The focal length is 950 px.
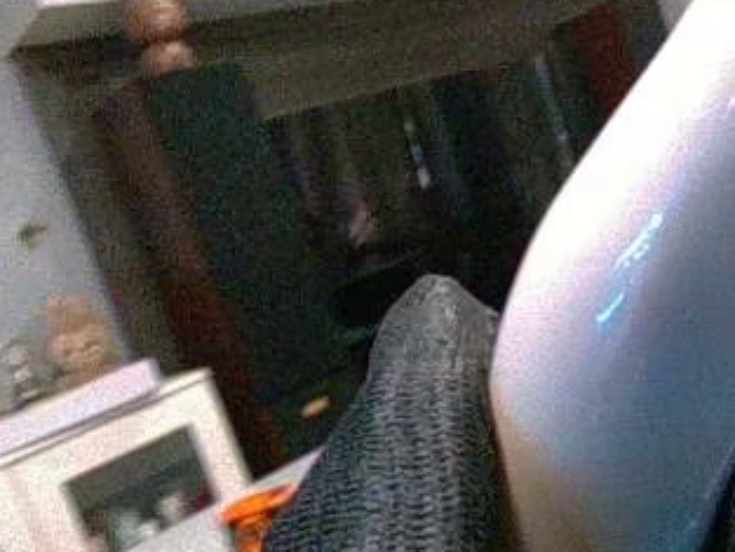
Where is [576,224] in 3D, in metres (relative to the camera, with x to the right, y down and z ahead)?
(0.016, -0.004, 0.072)

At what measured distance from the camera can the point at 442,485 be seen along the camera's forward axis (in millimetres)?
65

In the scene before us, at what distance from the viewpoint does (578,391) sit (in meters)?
0.069

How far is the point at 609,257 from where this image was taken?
68mm

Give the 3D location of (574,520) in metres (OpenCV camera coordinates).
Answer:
(0.015, 0.018, 0.070)

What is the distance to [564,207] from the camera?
0.075 meters

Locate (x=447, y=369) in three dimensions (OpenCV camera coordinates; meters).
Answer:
(0.007, 0.008, 0.077)

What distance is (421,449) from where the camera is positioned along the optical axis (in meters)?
0.068

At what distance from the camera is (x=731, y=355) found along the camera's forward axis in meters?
0.066

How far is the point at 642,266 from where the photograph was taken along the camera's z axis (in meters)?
0.067

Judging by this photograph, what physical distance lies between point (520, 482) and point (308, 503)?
1.6 cm

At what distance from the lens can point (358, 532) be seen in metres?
0.061

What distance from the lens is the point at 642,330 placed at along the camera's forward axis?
0.067 m
